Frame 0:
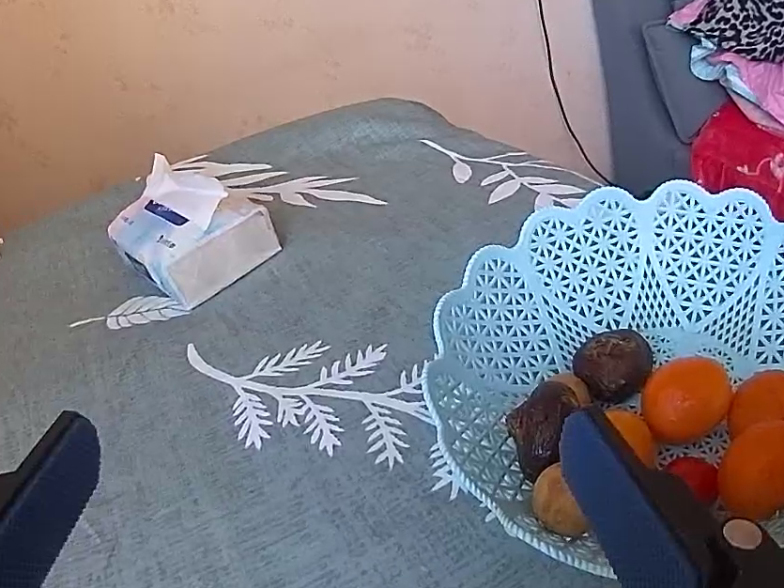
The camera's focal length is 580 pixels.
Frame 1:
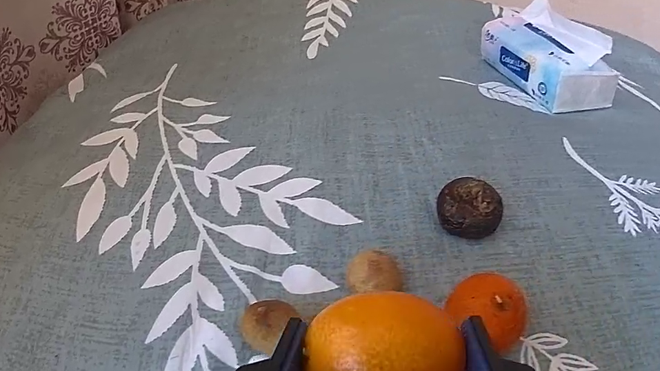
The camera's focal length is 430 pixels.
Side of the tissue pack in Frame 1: right.
